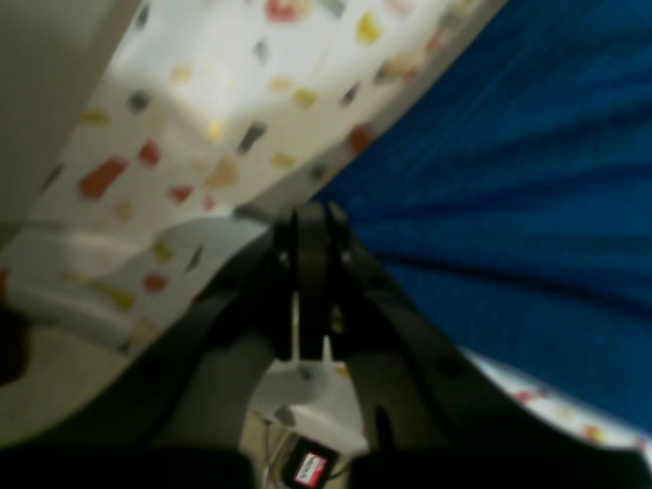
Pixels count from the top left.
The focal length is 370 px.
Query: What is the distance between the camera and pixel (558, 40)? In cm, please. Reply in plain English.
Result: The range from the camera to pixel (558, 40) is 19.0cm.
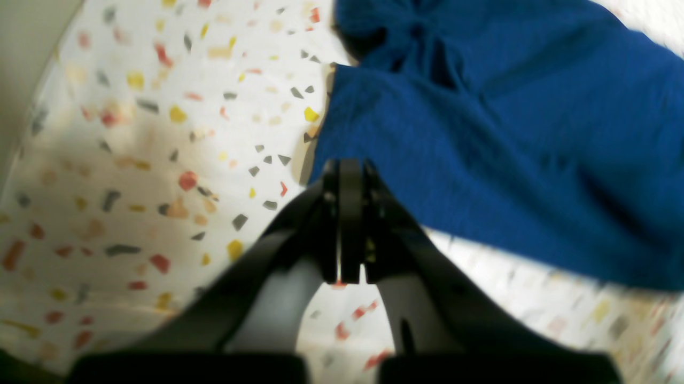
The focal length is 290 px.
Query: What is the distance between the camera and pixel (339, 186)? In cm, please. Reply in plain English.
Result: The range from the camera to pixel (339, 186) is 10.1cm.
